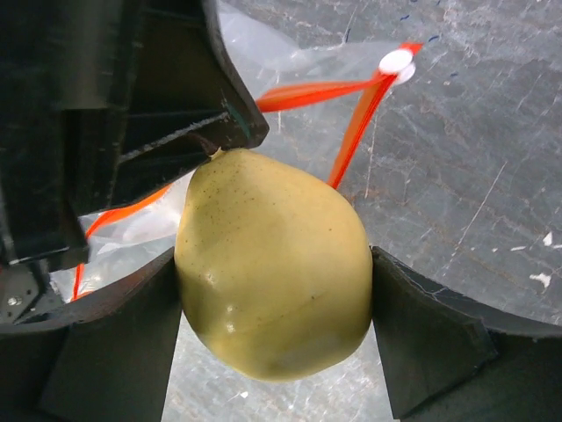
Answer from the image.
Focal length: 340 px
What is the distance that the fingertips are from the yellow fruit at <274, 259>?
Answer: 4.6 centimetres
